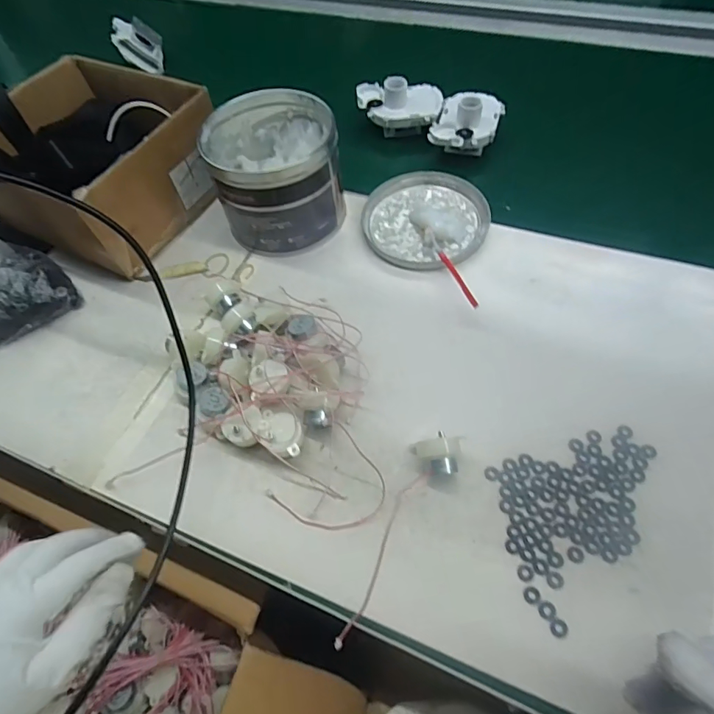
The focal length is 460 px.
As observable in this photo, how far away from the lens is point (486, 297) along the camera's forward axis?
42.6 cm

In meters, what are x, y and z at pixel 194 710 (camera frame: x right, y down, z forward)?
(-0.144, 0.315, 0.408)

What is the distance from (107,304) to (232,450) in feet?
0.72

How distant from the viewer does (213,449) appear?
369 millimetres

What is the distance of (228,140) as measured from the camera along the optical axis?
18.68 inches

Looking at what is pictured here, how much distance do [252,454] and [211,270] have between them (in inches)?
8.19

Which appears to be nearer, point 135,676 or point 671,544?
point 671,544

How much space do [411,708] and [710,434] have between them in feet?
1.05

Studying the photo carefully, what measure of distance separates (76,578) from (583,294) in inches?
17.71

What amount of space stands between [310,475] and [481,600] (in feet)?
0.48

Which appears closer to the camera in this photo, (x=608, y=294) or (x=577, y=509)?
(x=577, y=509)

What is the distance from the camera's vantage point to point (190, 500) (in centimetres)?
35.1

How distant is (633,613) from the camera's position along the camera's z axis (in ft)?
0.95

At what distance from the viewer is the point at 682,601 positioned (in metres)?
0.29

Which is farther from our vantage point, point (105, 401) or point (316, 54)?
point (316, 54)

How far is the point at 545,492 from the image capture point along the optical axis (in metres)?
0.33

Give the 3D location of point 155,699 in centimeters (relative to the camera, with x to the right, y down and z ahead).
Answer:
(-18.3, 31.2, 41.7)

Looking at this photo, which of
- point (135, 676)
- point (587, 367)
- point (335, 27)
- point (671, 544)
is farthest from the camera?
point (335, 27)

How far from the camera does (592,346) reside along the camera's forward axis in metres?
0.39

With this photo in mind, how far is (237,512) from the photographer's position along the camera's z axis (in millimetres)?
344

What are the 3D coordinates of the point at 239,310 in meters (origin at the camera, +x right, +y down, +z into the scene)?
(-0.105, -0.042, 0.410)

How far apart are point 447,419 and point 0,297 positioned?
42.1cm

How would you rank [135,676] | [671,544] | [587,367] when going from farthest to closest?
[135,676], [587,367], [671,544]
